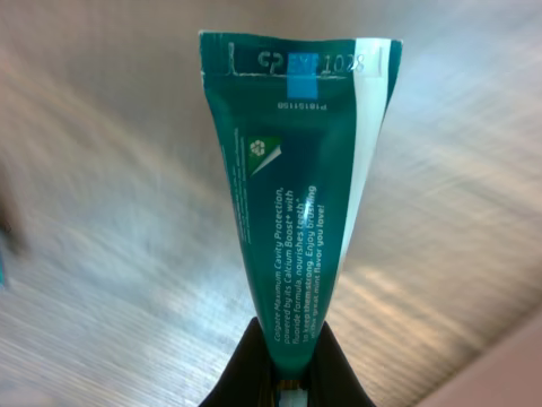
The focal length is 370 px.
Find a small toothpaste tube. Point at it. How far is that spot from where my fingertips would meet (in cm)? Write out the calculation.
Where the fingertips would meet: at (291, 334), depth ≈ 9.5 cm
Small toothpaste tube: at (299, 92), depth ≈ 6.4 cm
Forward = object depth - fingertip depth = 6.4 - 9.5 = -3.1 cm
Right of the fingertips ≈ 0.2 cm
Down from the fingertips ≈ -5.3 cm
Straight-line distance = √(forward² + right² + down²) = √((-3.1)² + 0.2² + (-5.3)²) = 6.1 cm
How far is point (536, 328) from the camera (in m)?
0.189
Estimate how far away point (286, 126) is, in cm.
6.4
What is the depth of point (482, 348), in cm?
19.4
